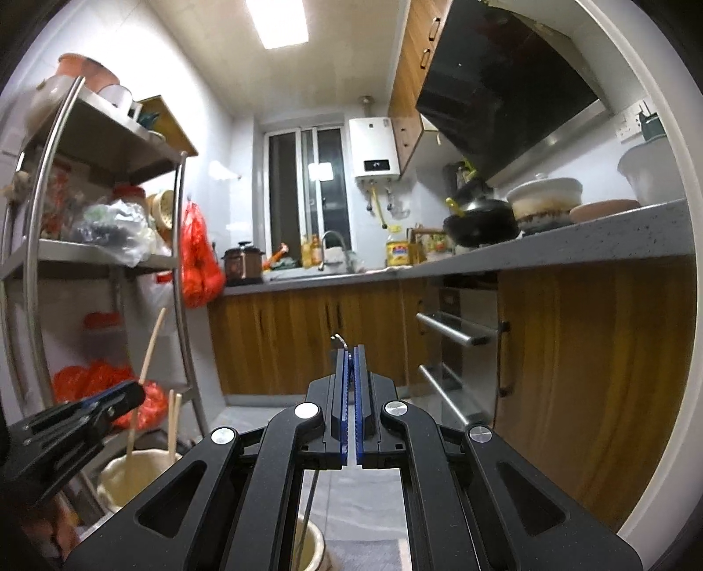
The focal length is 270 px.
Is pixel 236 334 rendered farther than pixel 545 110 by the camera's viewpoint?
Yes

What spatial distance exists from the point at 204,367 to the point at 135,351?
0.61m

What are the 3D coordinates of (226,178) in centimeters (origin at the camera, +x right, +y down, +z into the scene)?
(-102.5, -90.4, 189.4)

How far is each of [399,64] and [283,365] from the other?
211.6 cm

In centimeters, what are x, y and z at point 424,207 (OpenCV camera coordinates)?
(52.2, -60.1, 185.5)

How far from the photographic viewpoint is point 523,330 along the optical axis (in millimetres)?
389

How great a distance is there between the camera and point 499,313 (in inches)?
18.55

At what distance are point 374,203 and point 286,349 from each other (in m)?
1.30

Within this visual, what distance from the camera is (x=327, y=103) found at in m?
2.08

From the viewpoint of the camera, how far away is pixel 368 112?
200.8 centimetres

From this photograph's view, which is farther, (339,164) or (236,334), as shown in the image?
(339,164)

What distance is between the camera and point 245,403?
1565mm

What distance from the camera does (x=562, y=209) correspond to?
508 mm

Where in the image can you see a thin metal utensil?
(338, 339)

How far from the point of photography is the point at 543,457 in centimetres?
28.8

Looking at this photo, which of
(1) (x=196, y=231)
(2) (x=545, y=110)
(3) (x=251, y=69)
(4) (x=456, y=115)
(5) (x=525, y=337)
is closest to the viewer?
(5) (x=525, y=337)

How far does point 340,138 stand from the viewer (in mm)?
2229

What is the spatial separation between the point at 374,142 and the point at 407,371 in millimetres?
1698
